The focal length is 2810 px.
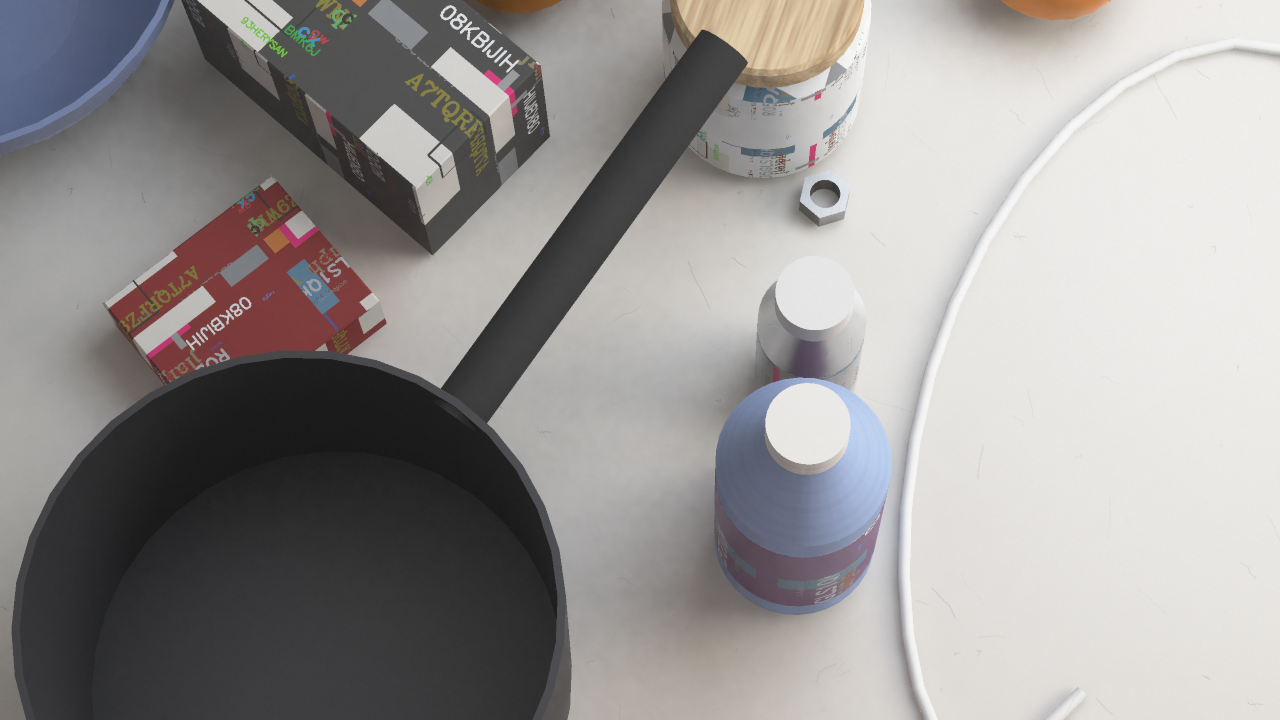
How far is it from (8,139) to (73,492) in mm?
166

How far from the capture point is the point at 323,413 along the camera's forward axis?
1100 mm

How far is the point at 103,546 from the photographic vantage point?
109.4cm

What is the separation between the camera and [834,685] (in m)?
1.115

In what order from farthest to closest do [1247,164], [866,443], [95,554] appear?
[1247,164] → [95,554] → [866,443]

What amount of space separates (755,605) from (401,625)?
142mm

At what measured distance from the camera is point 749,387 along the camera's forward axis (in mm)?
1155

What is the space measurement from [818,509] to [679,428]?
14.9 centimetres

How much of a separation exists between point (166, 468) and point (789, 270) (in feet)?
0.838

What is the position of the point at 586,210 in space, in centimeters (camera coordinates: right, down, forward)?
(-2.0, -5.5, 104.2)

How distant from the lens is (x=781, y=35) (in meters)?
1.091

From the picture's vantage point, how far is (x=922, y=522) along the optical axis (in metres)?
1.135

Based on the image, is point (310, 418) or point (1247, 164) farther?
point (1247, 164)

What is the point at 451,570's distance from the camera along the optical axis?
3.703ft

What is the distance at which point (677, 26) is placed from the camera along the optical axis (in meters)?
1.100

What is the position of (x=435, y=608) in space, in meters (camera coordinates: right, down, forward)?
(-0.082, 0.099, 1.124)

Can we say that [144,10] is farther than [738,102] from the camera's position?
Yes
